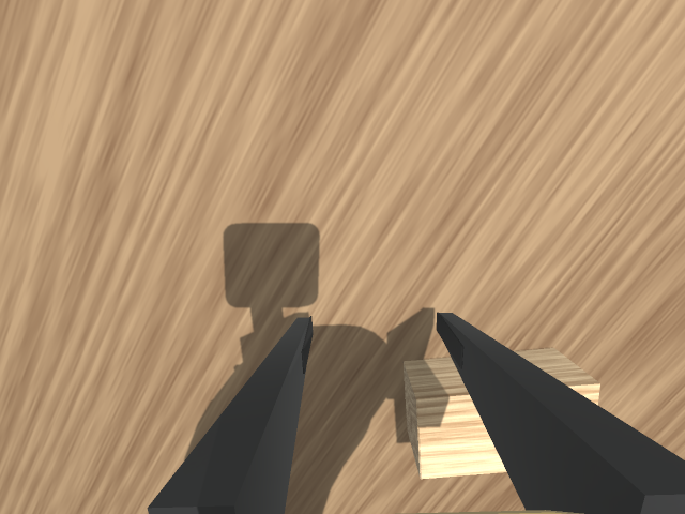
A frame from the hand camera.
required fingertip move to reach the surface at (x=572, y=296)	right by 4 inches, up by 0 inches, forward by 1 inch
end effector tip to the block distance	2 inches
